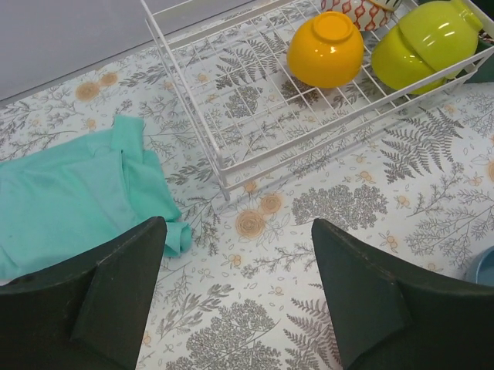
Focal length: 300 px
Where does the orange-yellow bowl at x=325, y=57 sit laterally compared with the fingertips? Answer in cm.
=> right 11.1 cm
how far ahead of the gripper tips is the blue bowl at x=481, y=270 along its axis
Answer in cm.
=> 7.9 cm
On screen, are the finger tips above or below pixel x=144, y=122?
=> below
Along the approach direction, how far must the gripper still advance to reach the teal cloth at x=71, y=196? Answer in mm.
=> 173 mm
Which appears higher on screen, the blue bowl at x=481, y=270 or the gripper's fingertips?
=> the gripper's fingertips
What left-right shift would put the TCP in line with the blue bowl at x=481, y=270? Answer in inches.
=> right 11.8 in
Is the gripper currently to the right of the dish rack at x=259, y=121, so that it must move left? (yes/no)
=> no
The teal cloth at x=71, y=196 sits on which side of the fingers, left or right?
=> left
